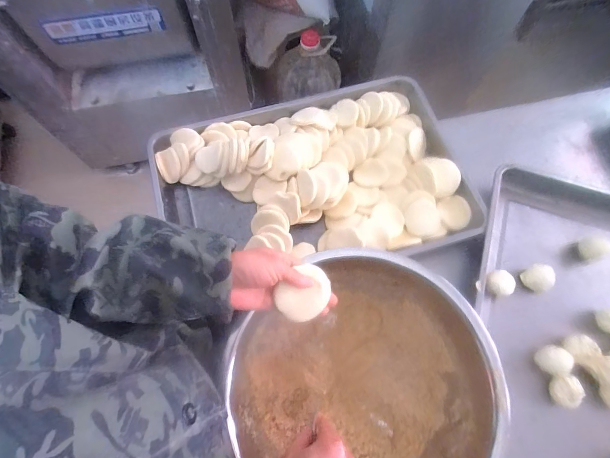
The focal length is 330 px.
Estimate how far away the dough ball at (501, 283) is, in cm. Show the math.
Edges: (485, 283), (516, 283)
Real size ≈ 5.6 cm
Apparent size = 516 - 485 = 31 px
Depth = focal length · real size / apparent size = 330 · 5.6 / 31 = 59.6 cm
